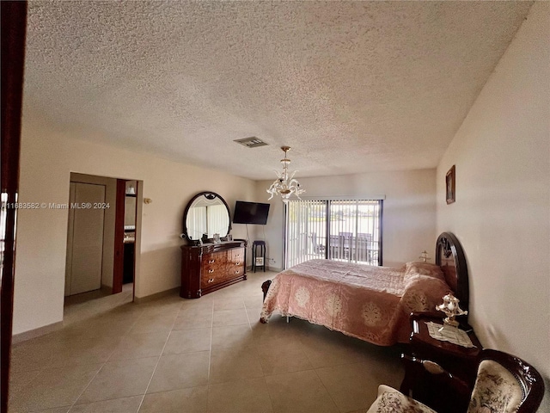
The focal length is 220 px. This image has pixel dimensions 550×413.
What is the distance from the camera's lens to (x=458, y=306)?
67.6 inches

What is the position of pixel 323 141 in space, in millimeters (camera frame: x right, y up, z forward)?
(614, 821, 2785)

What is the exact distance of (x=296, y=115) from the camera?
2062 millimetres

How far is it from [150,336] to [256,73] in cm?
308

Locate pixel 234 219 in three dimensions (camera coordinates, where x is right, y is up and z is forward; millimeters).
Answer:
(-983, -321, 5301)

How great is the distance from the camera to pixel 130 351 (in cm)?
238

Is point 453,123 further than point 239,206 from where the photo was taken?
No

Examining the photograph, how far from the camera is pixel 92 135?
8.98ft

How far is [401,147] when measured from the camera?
2.92 metres

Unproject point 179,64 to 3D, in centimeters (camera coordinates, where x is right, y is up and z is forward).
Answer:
(-60, 89, 138)

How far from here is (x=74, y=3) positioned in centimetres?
100

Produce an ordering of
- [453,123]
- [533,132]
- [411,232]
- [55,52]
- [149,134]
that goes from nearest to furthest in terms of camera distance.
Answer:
[533,132]
[55,52]
[453,123]
[149,134]
[411,232]

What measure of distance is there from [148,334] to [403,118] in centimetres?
374

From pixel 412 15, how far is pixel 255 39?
2.47ft

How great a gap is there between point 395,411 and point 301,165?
353cm

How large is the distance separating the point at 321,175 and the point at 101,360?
4696 millimetres

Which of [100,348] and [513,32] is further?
[100,348]

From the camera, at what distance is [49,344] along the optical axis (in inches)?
96.7

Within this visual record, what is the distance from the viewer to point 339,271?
335cm

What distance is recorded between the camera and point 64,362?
2.17 m

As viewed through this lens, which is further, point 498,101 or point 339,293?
point 339,293

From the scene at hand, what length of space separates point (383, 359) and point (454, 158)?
2.34m

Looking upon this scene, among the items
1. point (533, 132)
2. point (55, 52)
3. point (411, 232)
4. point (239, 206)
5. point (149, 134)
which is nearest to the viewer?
point (533, 132)
